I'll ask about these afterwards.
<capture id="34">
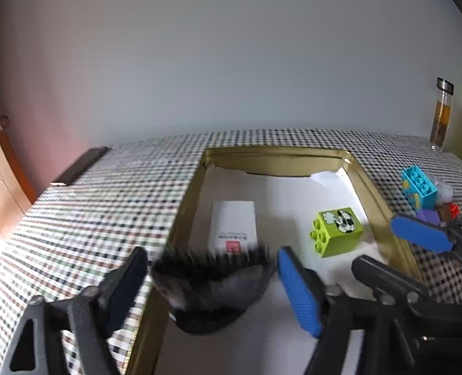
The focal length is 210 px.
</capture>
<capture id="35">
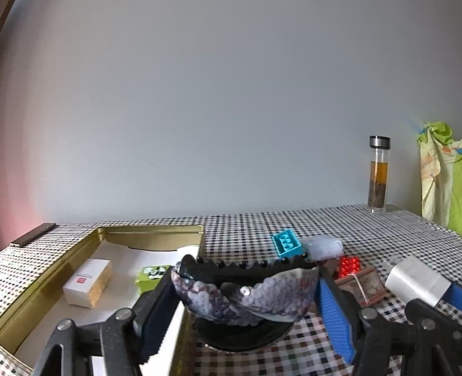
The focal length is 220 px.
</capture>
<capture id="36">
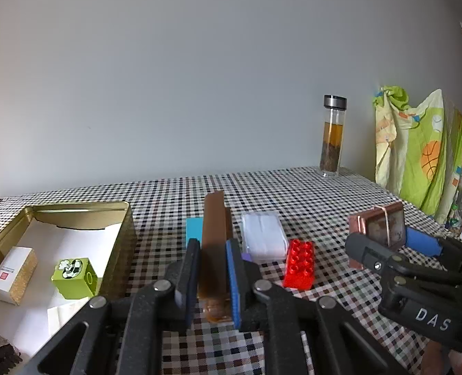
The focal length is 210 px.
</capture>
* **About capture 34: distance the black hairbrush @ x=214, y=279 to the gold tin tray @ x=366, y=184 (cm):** 19.4
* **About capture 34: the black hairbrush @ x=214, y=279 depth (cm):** 8.7
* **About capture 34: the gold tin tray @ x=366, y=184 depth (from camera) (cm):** 19.2
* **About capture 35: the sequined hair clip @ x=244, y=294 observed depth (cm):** 8.7
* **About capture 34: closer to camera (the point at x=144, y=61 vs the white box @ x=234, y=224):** white box @ x=234, y=224
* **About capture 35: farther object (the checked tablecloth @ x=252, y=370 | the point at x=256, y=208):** point at x=256, y=208
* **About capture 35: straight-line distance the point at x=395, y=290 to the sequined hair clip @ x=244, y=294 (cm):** 12.1
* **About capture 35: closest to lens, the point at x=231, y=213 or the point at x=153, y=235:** point at x=153, y=235
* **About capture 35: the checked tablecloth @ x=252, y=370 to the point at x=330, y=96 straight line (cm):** 61.7
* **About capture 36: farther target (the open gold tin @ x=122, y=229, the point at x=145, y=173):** point at x=145, y=173
